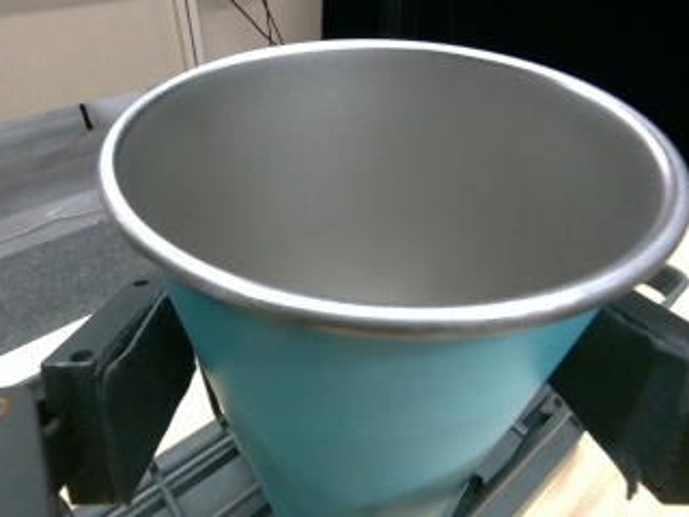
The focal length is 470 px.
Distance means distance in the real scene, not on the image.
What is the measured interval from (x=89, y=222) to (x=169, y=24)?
620 mm

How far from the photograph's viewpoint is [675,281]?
0.146 m

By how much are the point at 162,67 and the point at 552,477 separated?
1.430 meters

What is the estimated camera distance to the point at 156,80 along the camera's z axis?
1329 millimetres

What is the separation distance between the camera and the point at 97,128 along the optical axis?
183.9 centimetres

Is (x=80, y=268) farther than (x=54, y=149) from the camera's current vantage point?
No

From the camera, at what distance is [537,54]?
3.395ft

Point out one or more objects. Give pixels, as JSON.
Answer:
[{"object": "cup", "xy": [358, 421]}]

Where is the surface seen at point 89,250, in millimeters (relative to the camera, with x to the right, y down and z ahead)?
(-717, -21, 1276)

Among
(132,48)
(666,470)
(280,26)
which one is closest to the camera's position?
(666,470)

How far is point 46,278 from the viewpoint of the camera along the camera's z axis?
3.891 feet

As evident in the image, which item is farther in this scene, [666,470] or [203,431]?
[203,431]

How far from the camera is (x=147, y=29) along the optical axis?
1238 millimetres

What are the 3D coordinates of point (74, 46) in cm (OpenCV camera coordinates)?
(-69.1, -54.2, 115.5)

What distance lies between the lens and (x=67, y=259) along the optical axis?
1242 millimetres

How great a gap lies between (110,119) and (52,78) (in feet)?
2.535

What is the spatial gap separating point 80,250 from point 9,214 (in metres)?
0.334

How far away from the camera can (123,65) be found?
1.252 metres
